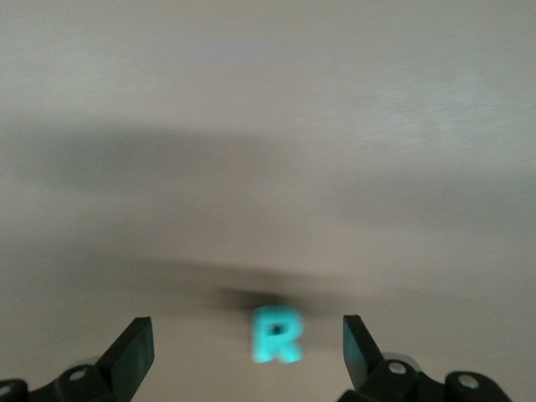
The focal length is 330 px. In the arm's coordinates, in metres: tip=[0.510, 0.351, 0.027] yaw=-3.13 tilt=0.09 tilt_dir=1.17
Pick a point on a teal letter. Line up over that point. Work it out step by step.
Teal letter: pixel (278, 326)
Going straight down, the gripper lands at: (253, 291)
Offset right in the picture ≈ 0.016 m
Offset up in the picture ≈ -0.021 m
Picture right, in the arm's axes = (cos(yaw), sin(yaw)) = (cos(-3.13), sin(-3.13)) = (-1.000, -0.012)
Picture up, in the arm's axes = (-sin(yaw), cos(yaw)) = (0.012, -1.000)
Move = offset right × picture right + offset up × picture up = 0.016 × (-1.000, -0.012) + (-0.021) × (0.012, -1.000) = (-0.016, 0.021) m
New position = tip + move = (0.510, 0.351) + (-0.016, 0.021) = (0.494, 0.372) m
Distance to move = √((-0.016)² + 0.021²) = 0.026 m
Lined up before moving (within 0.02 m)? 0.026 ≥ 0.02, so no
